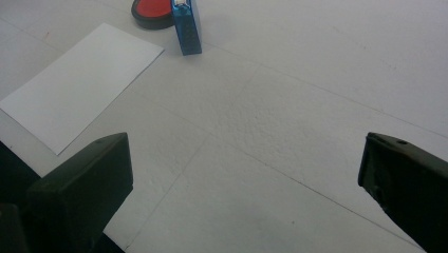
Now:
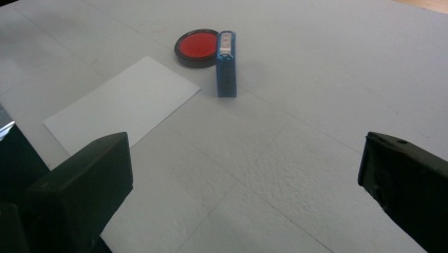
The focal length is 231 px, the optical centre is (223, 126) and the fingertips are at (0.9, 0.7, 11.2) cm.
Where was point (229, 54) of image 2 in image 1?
[184, 3]
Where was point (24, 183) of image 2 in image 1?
out of view
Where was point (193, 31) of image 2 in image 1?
out of view
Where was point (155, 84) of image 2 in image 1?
[116, 51]
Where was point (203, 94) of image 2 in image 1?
[167, 54]
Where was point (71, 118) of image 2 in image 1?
[28, 97]
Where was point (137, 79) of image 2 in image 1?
[96, 48]
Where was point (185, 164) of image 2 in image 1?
[155, 126]
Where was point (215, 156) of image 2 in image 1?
[184, 114]
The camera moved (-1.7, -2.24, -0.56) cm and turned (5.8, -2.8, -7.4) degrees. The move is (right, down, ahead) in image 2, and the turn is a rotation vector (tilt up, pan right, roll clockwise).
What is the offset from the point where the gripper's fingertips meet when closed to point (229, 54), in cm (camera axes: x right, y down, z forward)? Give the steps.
In image 1: (184, 3)
Lens distortion: small
Corrected for the turn = (184, 3) rotated by (-5.8, 2.8, 7.4) degrees = (211, 29)
Disparity in y = 29 - 54 = -25 px
Pixels from centre = 29 - 126 = -97 px
Depth = (focal length × move down - pixels from centre × move ahead) / disparity = (231 × (-2.24) - (-97) × (-0.56)) / (-25) = (-517.44 - 54.32) / (-25) = -571.76 / (-25) = 22.9 cm
Right of the camera = (x - centre x) × depth / focal length = (229 - 223) × 22.9 / 231 = 0.6 cm
Down from the camera = (y - centre y) × depth / focal length = (54 - 126) × 22.9 / 231 = -7.1 cm
From the fingertips = (right, down, depth) - fingertips = (0.6, -7.1, 22.9) - (0.9, 0.7, 11.2) = (-0.3, -7.8, 11.7) cm
Is that point where the fingertips would close? no
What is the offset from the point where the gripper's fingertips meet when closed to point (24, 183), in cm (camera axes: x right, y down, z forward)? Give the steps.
In image 1: out of view, so can't triangulate
Estimated depth ≈ 21.6 cm
Right of the camera ≈ -18.8 cm
Down from the camera ≈ 5.5 cm
From the fingertips = (right, down, depth) - fingertips = (-18.8, 5.5, 21.6) - (0.9, 0.7, 11.2) = (-19.7, 4.8, 10.4) cm
Is that point where the fingertips would close? no
